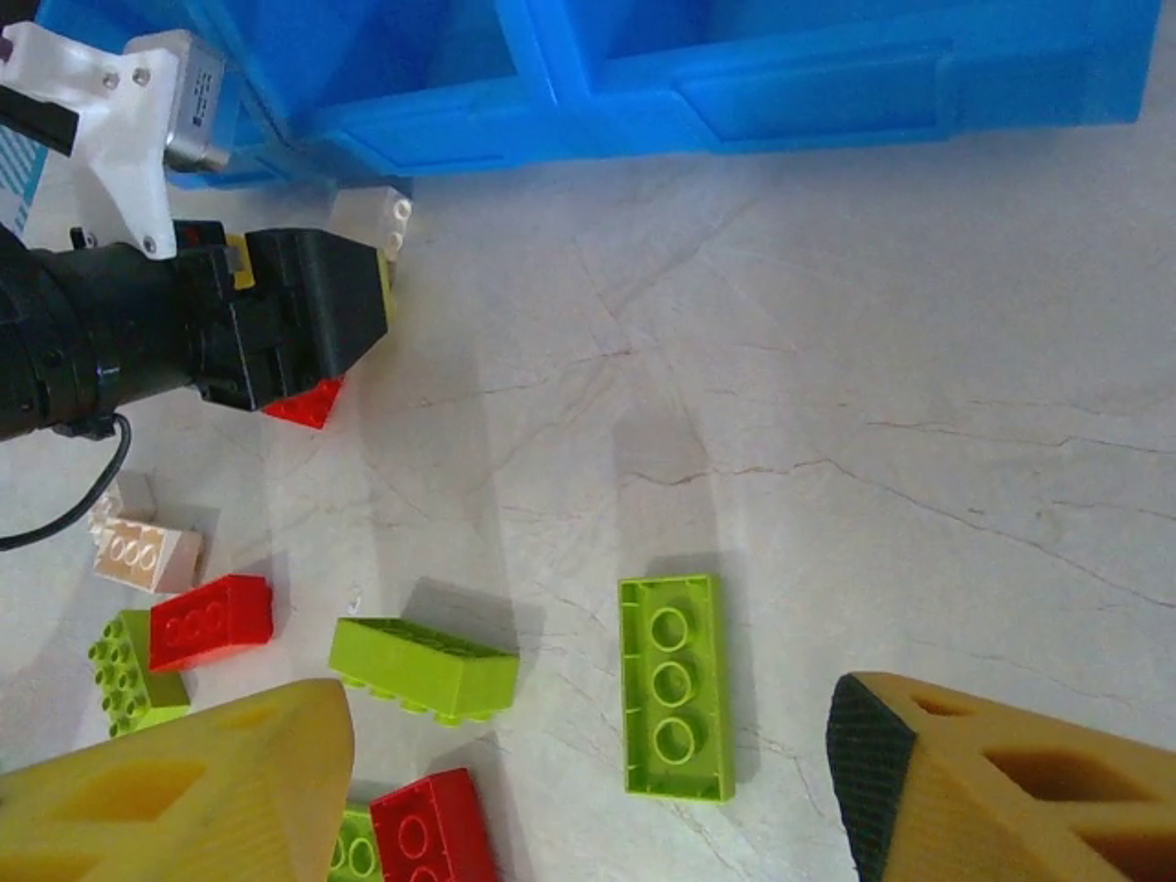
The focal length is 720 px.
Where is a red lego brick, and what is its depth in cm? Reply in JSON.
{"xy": [210, 623], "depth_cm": 32.7}
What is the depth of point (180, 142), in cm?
25.1
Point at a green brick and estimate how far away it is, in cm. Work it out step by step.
Pixel: (680, 757)
Endpoints: (672, 578), (681, 798)
Size in the image = √((681 - 672)² + (798 - 578)²) = 220 px
Actual size ≈ 6.3 cm
Depth = focal length · actual size / size in the image = 720 · 6.3 / 220 = 20.6 cm
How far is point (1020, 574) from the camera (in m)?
0.185
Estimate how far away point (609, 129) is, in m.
0.239
